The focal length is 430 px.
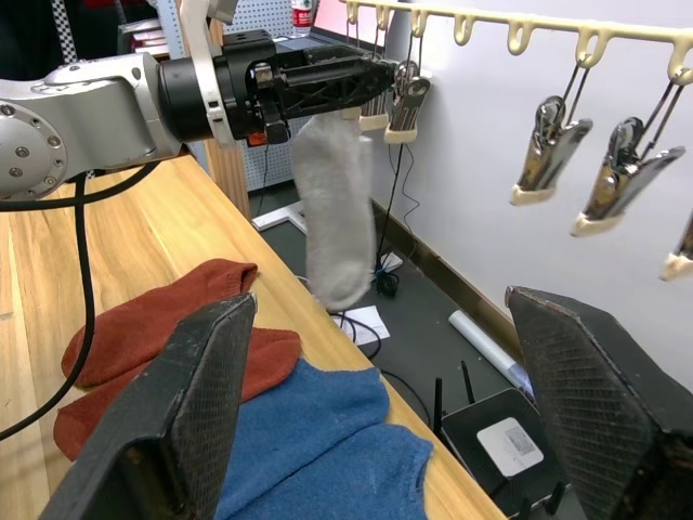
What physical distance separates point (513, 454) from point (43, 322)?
2.953ft

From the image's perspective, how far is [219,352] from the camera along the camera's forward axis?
7.8cm

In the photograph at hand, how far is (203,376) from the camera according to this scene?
69 millimetres

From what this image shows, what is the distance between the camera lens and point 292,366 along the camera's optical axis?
33.1 cm

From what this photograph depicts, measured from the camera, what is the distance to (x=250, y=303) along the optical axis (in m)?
0.101

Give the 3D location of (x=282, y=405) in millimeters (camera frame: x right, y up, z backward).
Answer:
(-47, -110, -311)

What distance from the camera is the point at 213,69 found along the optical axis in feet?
0.729

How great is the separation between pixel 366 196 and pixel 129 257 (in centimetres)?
28.1

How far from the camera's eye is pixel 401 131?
268 millimetres

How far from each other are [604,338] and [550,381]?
18 mm

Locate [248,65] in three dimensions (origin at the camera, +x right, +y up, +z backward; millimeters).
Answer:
(-52, 104, -226)

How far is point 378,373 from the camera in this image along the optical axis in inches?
12.91

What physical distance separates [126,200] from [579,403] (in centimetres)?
56.6

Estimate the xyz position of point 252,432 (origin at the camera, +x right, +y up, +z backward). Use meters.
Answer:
(-0.065, -0.123, -0.294)

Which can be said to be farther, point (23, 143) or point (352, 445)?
point (352, 445)

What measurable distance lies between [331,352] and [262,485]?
0.122 meters

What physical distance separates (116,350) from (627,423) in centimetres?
36.6

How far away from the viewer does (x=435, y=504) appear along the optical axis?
26.8 centimetres

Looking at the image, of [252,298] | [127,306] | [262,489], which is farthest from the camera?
[127,306]

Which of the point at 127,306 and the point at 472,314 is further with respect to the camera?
the point at 472,314

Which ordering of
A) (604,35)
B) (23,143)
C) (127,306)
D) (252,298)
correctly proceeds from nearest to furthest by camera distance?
(252,298)
(604,35)
(23,143)
(127,306)

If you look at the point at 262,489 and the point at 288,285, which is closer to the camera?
the point at 262,489

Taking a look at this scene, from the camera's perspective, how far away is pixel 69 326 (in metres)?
0.373
